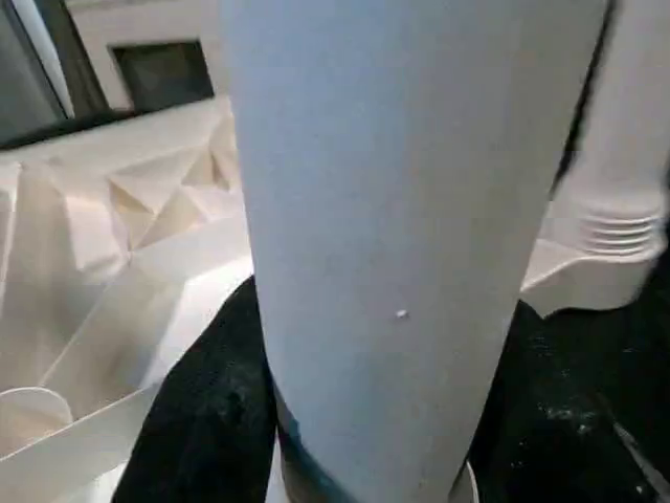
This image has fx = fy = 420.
1. Need depth of the leg at 397,211 from the camera. Tell me briefly.
Roughly 5.1 centimeters from the viewpoint.
2. Along the viewing direction, how far away is the spot at pixel 333,337? Tell me briefly.
Roughly 6.2 centimeters.
3. What's the distance between the spot at pixel 490,311 and the leg at 397,211? Tell me briefly.
approx 2.4 centimeters
4. In three-dimensional space, how far apart are the spot at pixel 382,405 and the spot at pixel 333,337? Tell me briefly.
Close to 1.4 centimeters.
5. Estimate, in the real 3D scene, the distance from the spot at pixel 149,444 to the spot at pixel 572,102. Answer in a sentence.
It comes to 7.3 centimeters.
6. What's the z-distance of the spot at pixel 572,102 from the camera? Tell me briefly.
About 5.1 centimeters.
7. For this image, determine the depth of the spot at pixel 213,344. Answer in a sentence.
The depth is 7.5 centimeters.
8. Who's farther from the camera here, the spot at pixel 625,284 or the spot at pixel 149,444? Answer in a sentence.
The spot at pixel 625,284 is further away.
